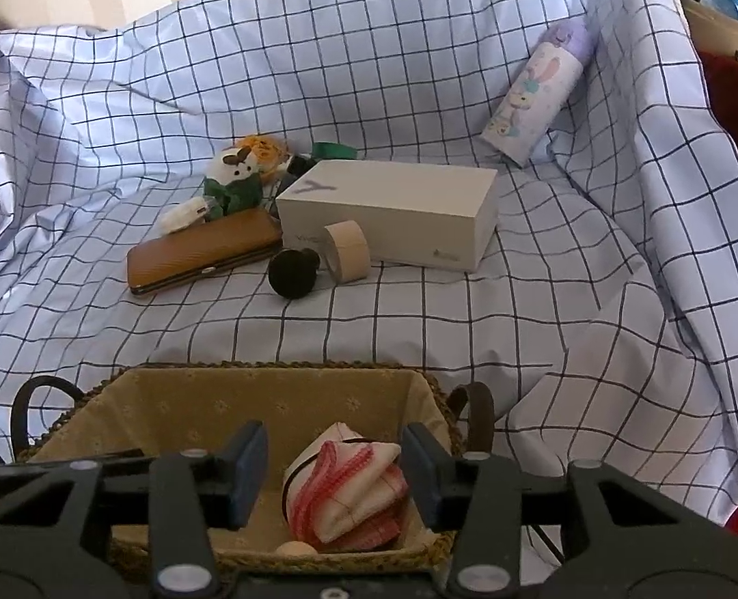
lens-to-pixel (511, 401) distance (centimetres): 33
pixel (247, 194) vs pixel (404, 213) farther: pixel (247, 194)
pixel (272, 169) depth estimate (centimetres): 58
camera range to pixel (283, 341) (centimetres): 37
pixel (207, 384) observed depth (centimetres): 35
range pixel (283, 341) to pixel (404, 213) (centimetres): 14
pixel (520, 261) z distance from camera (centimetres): 40
